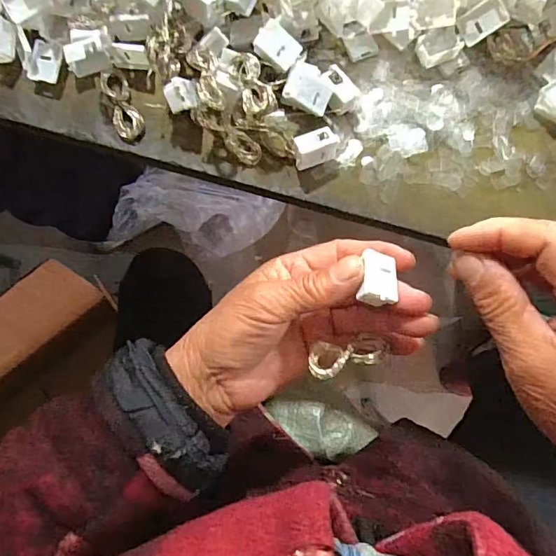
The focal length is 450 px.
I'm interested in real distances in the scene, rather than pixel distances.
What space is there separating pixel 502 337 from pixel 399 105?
0.556 ft

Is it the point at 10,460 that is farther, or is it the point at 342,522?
the point at 10,460

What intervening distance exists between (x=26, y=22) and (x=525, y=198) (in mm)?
343

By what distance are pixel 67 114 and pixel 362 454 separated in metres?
0.34

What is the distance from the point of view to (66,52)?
0.975 feet

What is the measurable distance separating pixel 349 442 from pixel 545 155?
0.30 metres

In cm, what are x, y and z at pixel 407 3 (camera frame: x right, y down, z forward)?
(8.3, -17.7, 29.0)

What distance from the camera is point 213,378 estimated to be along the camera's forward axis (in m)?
0.25

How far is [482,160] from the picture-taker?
29.6 centimetres

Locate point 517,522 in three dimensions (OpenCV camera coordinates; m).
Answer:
(0.205, 0.209, 0.386)

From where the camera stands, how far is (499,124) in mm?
298

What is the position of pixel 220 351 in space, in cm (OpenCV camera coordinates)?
(-3.1, 3.9, 24.2)

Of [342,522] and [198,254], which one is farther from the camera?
[198,254]

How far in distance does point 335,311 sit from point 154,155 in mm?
155

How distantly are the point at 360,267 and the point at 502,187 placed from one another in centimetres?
13.1

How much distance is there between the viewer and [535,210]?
288 mm

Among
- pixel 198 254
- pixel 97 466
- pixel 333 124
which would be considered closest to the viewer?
pixel 97 466

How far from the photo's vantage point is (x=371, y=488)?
31.5cm

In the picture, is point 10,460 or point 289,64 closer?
point 10,460

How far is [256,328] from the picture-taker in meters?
0.24

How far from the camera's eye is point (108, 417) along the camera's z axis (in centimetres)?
23.4

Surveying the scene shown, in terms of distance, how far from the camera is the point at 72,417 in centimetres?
24.3

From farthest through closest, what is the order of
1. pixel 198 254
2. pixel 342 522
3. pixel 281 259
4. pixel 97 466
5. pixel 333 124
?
1. pixel 198 254
2. pixel 333 124
3. pixel 281 259
4. pixel 97 466
5. pixel 342 522
